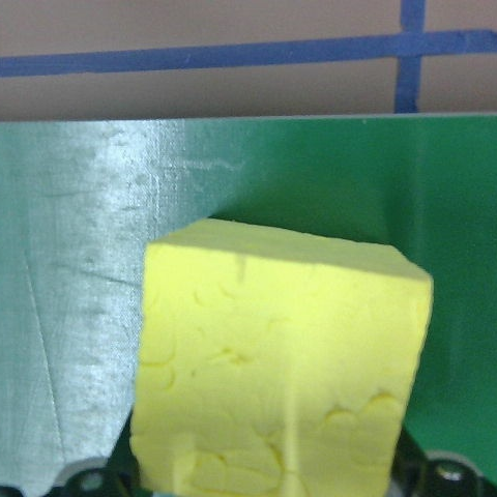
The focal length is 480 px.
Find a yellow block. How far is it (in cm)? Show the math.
Pixel: (282, 341)
Edge pixels: (139, 353), (413, 375)
Size in the image = sqrt((413 - 139)^2 + (375 - 353)^2) = 275 px
Physical size: about 6.0 cm
Depth = focal length * physical size / size in the image = 480 * 6.0 / 275 = 10.5 cm
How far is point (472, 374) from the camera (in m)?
0.151
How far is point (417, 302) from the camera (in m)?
0.099
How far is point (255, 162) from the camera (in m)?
0.156
